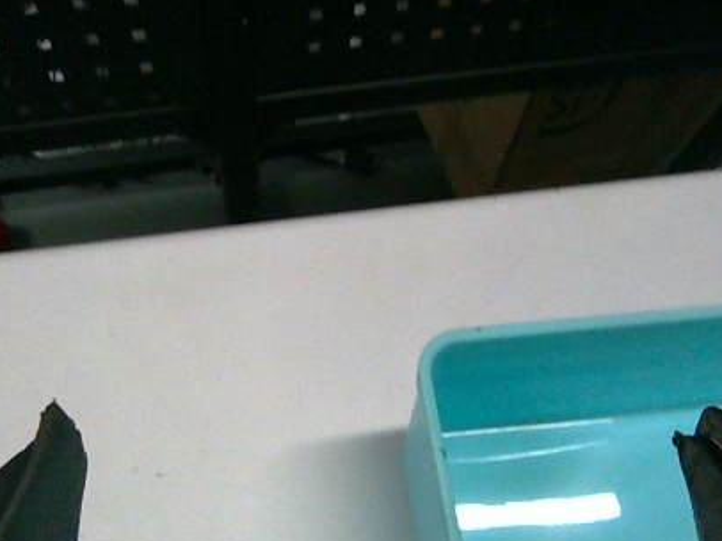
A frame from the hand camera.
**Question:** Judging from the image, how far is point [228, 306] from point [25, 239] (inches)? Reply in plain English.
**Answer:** From point [228, 306] to point [25, 239] it is 37.8 inches.

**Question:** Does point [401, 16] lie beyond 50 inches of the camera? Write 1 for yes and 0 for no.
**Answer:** 0

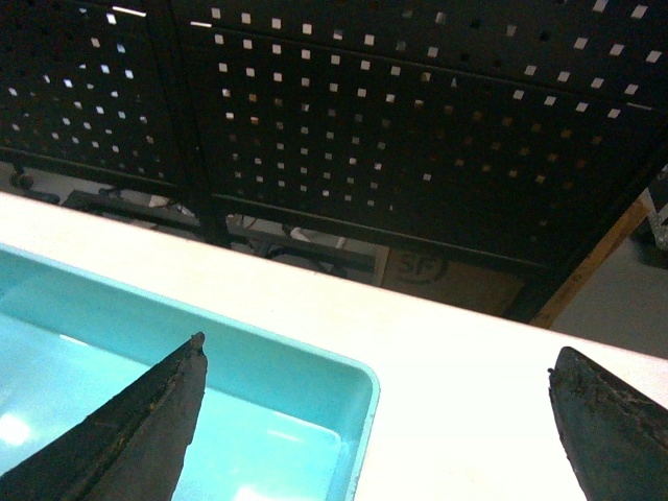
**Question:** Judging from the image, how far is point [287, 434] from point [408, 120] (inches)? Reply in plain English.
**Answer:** From point [287, 434] to point [408, 120] it is 16.7 inches.

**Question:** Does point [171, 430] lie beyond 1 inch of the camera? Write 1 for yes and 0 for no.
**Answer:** 1

